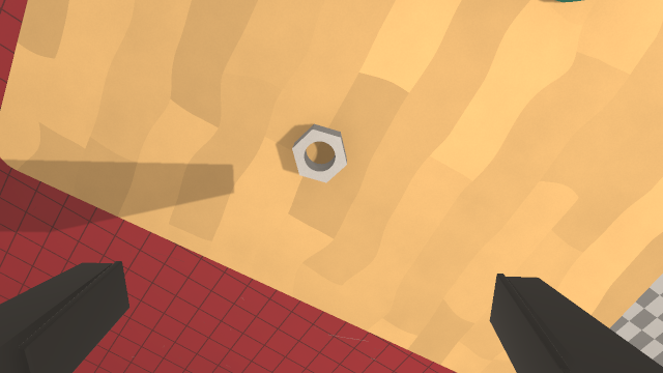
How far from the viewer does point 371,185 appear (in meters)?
0.230

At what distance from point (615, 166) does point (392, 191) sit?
0.123 metres

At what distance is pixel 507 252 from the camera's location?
24.3 centimetres

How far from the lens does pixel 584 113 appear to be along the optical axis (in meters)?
0.214

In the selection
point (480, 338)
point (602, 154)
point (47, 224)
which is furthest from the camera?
point (480, 338)

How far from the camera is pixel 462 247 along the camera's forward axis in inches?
9.54

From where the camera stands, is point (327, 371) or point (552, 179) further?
point (327, 371)

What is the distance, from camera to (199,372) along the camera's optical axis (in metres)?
0.281

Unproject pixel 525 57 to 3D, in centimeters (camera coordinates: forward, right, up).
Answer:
(20.5, 9.8, 6.5)

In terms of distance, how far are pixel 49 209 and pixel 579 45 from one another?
304mm

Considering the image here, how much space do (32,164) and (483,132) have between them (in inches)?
9.87

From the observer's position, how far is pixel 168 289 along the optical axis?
0.258 metres

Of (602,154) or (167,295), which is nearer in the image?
(602,154)

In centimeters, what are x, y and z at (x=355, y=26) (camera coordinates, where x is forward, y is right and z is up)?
(20.1, 1.2, 7.9)

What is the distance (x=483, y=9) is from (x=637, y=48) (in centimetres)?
8.0

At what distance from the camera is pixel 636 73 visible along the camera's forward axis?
20.6 cm

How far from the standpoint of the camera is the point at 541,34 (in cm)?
20.1
